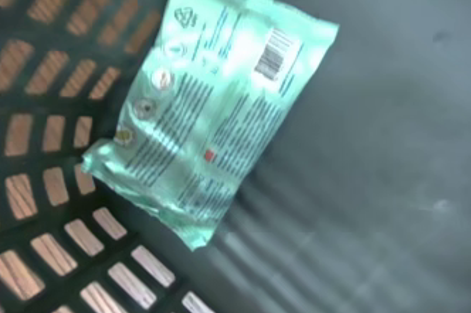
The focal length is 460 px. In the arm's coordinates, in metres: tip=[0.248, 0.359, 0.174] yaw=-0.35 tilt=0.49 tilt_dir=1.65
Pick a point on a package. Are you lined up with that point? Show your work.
Package: at (239, 48)
Where the gripper would land: (291, 187)
Error right in the picture ≈ -0.024 m
Error up in the picture ≈ 0.070 m
Picture right, in the arm's axes = (cos(yaw), sin(yaw)) = (cos(-0.35), sin(-0.35)) = (0.939, -0.343)
Picture up, in the arm's axes = (-sin(yaw), cos(yaw)) = (0.343, 0.939)
Move = error right · picture right + error up · picture up = -0.024 · (0.939, -0.343) + 0.070 · (0.343, 0.939) = (0.001, 0.074) m
Goal = tip + move = (0.248, 0.359) + (0.001, 0.074) = (0.249, 0.433) m
Distance to move = √(0.001² + 0.074²) = 0.074 m
Lined up (within 0.02 m)? 0.074 ≥ 0.02, so no
